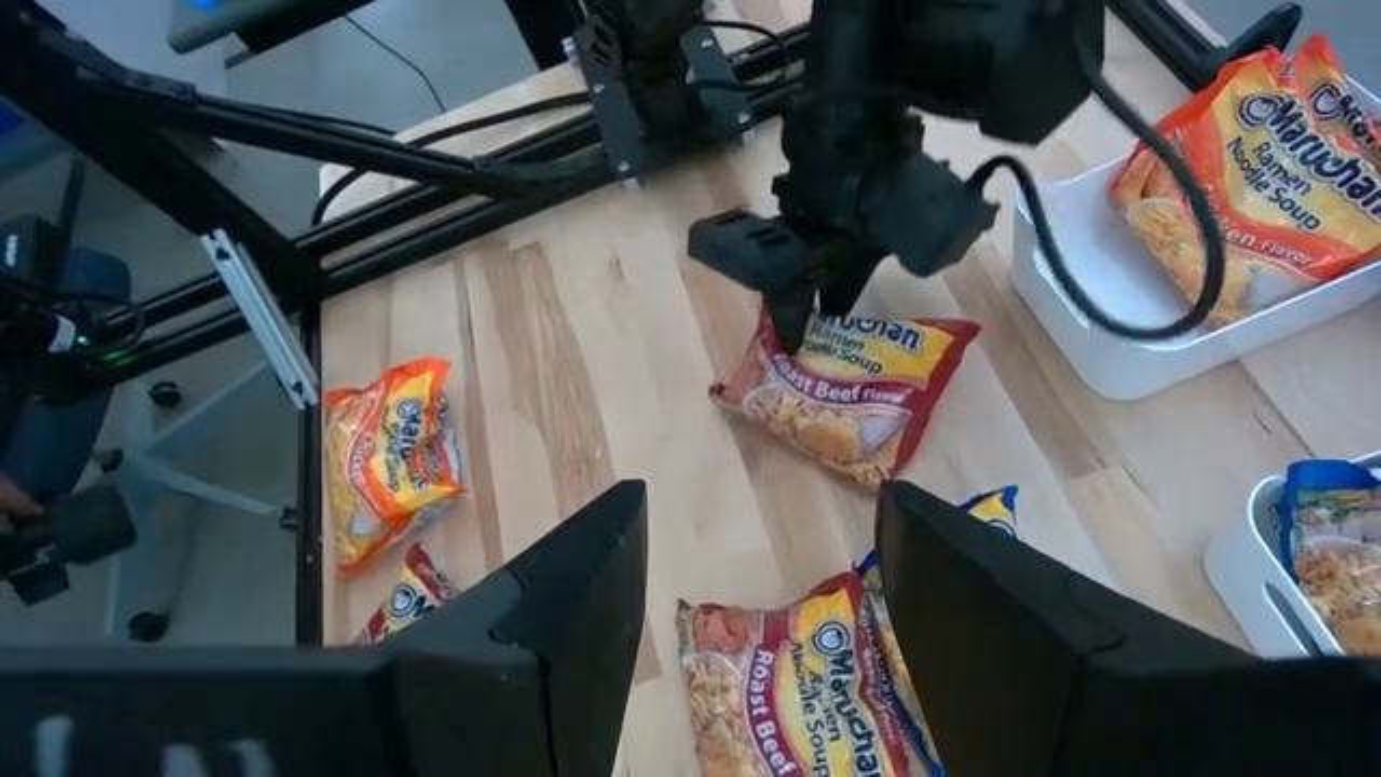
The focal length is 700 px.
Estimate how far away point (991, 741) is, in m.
0.071
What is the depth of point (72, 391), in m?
0.645
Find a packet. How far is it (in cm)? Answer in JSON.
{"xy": [391, 432], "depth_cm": 49.4}
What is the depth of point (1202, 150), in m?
0.394
